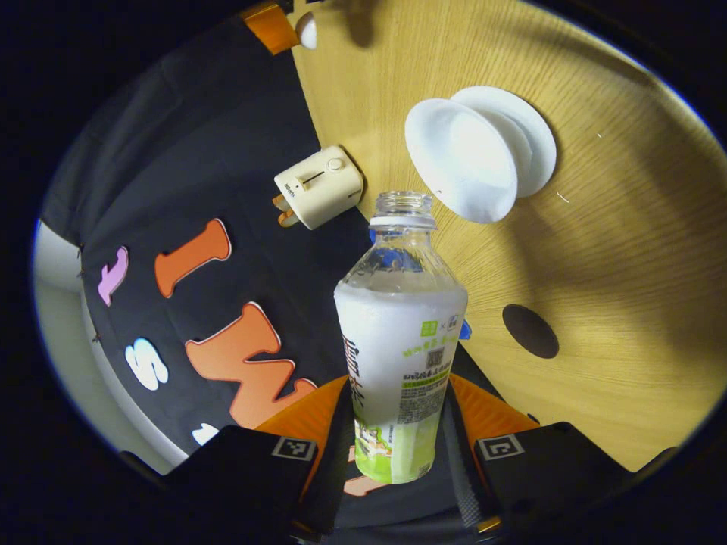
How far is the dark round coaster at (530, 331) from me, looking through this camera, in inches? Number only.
10.4

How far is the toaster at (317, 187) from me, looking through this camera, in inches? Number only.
17.6

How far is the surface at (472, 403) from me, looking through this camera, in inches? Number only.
4.0

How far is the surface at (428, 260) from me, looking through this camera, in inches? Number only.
4.2

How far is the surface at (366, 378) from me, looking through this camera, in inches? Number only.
4.3

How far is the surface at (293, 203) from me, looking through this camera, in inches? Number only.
17.6

